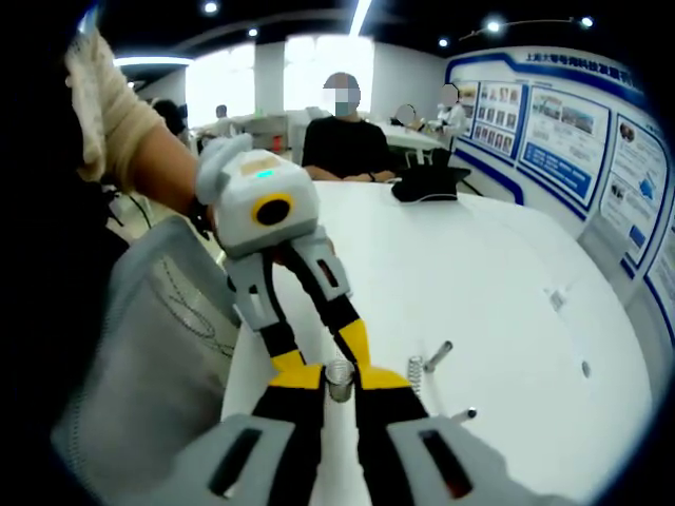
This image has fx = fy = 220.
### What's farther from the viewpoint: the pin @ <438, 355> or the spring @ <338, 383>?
The pin

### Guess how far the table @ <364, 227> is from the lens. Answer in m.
About 0.47 metres

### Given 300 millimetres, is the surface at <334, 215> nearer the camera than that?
No

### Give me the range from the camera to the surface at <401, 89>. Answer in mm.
About 3332 millimetres

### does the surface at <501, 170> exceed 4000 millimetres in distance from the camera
No

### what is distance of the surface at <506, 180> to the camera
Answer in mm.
About 2197 millimetres

